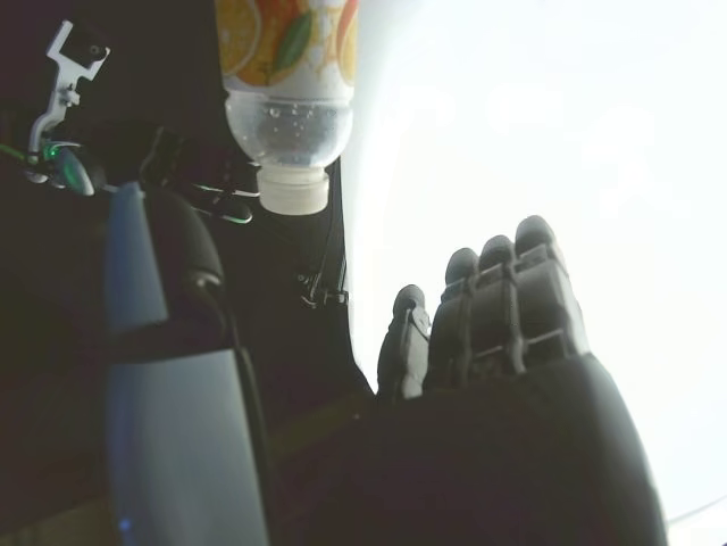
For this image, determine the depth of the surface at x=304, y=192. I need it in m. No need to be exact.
0.21 metres
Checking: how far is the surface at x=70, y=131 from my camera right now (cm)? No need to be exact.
35 centimetres
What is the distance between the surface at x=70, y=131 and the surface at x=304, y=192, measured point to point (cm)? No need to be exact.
32 centimetres
